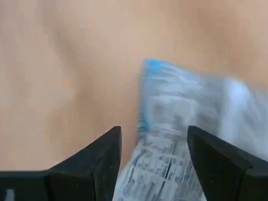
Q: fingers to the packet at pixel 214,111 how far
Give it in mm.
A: approx. 55 mm
